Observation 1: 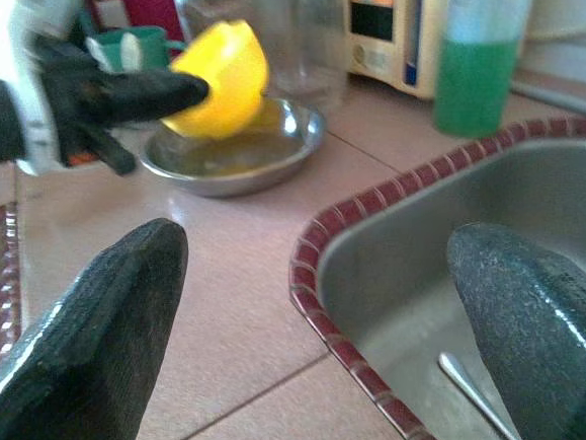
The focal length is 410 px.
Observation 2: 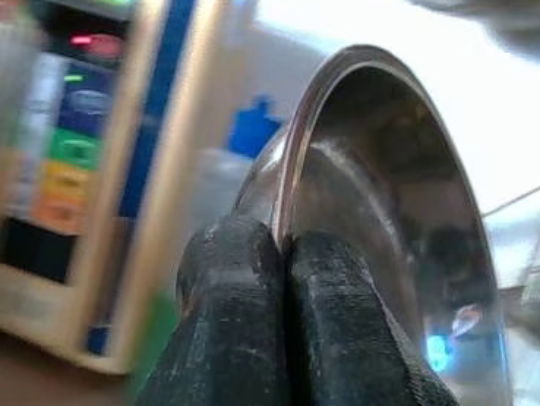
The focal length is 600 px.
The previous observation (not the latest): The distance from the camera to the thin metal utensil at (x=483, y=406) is 33.0 centimeters.
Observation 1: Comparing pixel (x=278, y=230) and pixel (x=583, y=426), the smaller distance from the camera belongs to pixel (x=583, y=426).
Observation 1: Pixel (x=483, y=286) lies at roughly 8.5 centimeters from the camera.
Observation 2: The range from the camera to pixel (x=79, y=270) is 34.3 centimeters.
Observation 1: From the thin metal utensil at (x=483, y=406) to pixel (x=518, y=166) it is 20.9 centimeters.
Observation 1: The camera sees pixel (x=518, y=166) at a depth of 37.2 centimeters.
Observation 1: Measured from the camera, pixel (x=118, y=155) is 22.1 centimeters away.
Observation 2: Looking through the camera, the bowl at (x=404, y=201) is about 23.1 centimeters away.
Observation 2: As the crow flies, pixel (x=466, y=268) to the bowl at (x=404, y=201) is 3.9 centimeters.
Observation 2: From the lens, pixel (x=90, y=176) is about 33.6 centimeters away.
